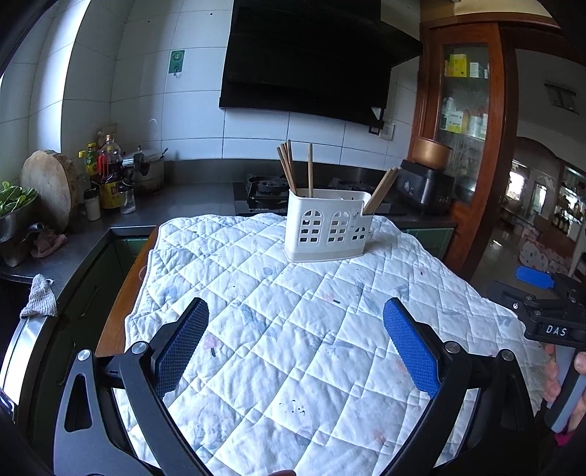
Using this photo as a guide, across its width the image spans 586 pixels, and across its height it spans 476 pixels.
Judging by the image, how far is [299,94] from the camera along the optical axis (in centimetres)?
96.2

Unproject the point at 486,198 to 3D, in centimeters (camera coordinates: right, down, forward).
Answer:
(98.2, -19.7, 84.1)

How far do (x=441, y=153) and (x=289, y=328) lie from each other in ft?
3.638

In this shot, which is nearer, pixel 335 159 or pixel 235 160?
pixel 235 160

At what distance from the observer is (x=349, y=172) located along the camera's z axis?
1279mm

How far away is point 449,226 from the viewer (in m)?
1.004

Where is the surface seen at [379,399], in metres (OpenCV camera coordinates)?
(0.104, 0.202, 0.212)

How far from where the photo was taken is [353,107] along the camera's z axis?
3.479ft

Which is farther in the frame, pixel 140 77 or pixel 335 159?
pixel 335 159

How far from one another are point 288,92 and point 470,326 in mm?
1144

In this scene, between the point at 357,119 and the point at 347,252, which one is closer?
the point at 347,252

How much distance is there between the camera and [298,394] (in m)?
0.219

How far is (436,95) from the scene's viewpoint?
3.373 ft

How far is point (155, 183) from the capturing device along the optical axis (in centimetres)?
84.5

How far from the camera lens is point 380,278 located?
45.4 centimetres

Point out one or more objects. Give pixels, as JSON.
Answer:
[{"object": "single stick", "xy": [311, 170]}]

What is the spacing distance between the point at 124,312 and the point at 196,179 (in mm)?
896

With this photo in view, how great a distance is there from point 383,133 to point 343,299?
122.7 cm
